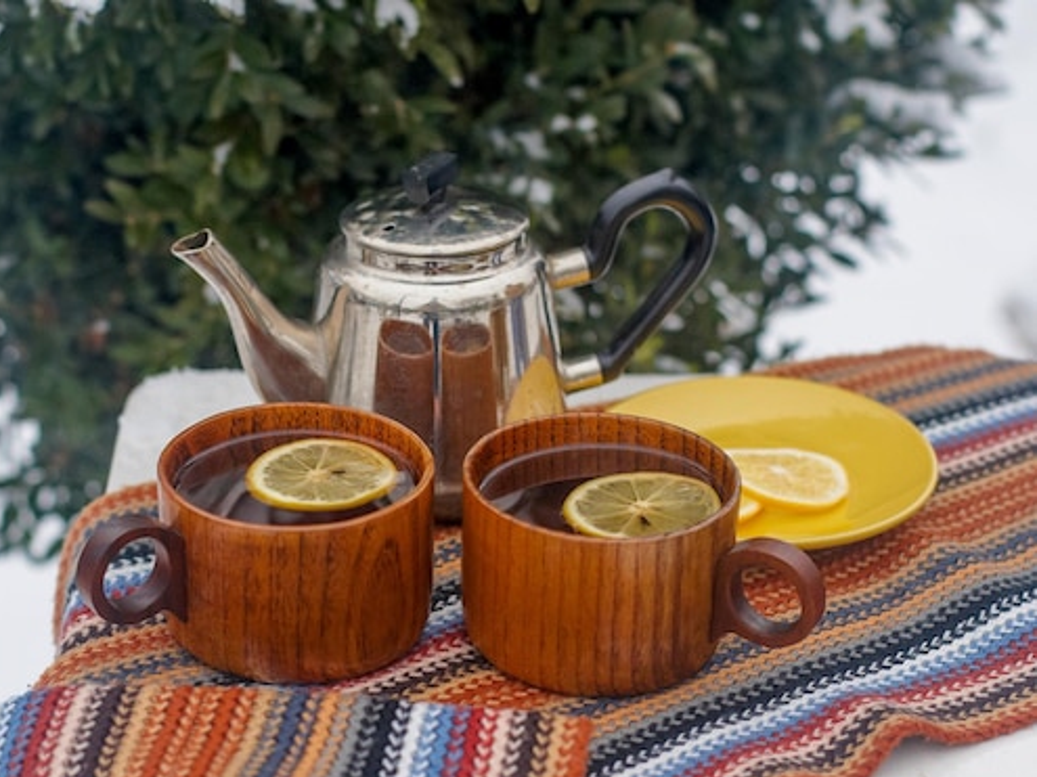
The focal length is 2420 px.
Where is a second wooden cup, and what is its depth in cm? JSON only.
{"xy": [610, 581], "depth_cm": 87.8}
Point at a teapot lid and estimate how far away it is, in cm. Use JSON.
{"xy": [432, 223], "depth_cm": 100.9}
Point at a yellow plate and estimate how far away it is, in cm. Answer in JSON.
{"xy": [807, 428], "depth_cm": 110.5}
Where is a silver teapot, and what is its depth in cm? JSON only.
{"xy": [449, 308], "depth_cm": 100.1}
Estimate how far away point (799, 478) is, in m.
1.033
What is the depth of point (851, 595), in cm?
98.4
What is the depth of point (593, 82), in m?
1.406
